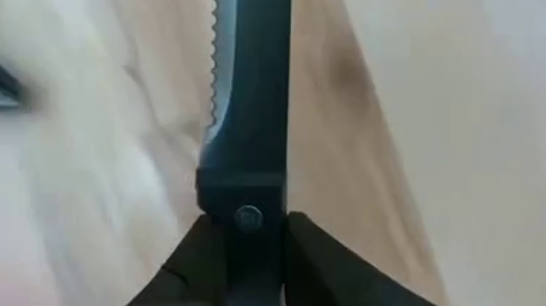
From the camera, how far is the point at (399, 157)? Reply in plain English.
Relative to the camera, the point at (399, 157) sits at a depth of 16.4 cm.

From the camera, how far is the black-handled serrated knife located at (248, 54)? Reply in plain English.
The black-handled serrated knife located at (248, 54) has a depth from the camera of 9.3 cm.

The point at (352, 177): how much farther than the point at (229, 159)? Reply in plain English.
Along the optical axis, the point at (352, 177) lies beyond the point at (229, 159) by 7.1 cm.

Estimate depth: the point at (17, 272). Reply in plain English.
The range from the camera to the point at (17, 272) is 16.3 cm.

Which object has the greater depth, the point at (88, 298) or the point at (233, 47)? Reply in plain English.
Out of the point at (88, 298) and the point at (233, 47), the one further from the camera is the point at (88, 298).

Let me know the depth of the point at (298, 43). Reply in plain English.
Looking through the camera, the point at (298, 43) is about 16.4 cm away.

